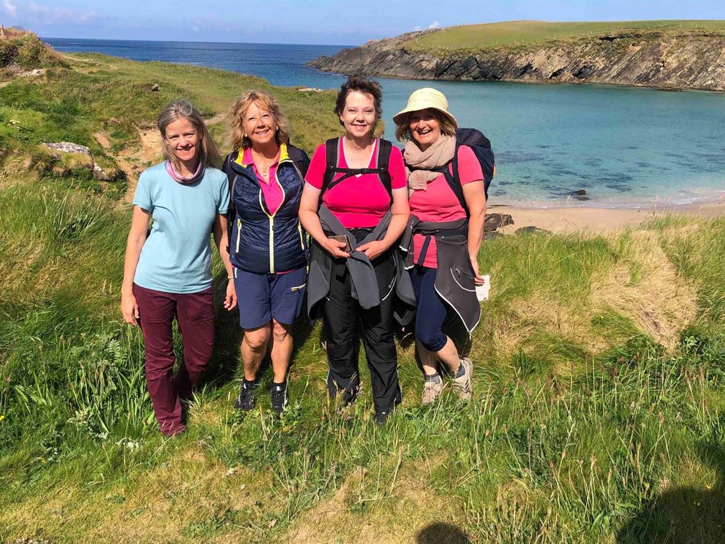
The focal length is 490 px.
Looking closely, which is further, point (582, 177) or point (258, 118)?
point (582, 177)

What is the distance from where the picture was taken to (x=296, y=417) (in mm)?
3608

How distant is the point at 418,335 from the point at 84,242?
11.4ft

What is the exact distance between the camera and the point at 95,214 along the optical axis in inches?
209

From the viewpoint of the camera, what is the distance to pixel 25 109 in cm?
1605

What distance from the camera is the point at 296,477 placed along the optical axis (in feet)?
9.91

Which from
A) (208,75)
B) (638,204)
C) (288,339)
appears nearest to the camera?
(288,339)

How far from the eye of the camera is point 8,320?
3.91m

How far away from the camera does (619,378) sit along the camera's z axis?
13.7 feet

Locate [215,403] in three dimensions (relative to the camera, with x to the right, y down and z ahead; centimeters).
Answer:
(-114, 102, 378)

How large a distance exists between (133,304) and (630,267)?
5.07 m

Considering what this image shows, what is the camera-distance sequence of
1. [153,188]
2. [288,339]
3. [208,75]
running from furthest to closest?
[208,75] → [288,339] → [153,188]

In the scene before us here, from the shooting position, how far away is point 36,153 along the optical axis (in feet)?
32.4

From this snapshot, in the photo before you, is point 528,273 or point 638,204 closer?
point 528,273

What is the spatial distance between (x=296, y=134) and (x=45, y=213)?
16078mm

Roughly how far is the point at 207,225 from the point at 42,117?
15105mm

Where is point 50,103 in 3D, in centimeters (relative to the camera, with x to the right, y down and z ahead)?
(-1185, -641, 1858)

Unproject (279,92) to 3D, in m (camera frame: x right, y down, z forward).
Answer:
(-6.14, -13.22, 35.93)

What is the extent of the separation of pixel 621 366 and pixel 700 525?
1.99m

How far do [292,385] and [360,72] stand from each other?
2.53 meters

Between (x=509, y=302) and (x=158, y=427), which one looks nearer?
(x=158, y=427)

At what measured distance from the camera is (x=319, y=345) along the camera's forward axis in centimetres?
459

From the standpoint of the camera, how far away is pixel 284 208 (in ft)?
11.0
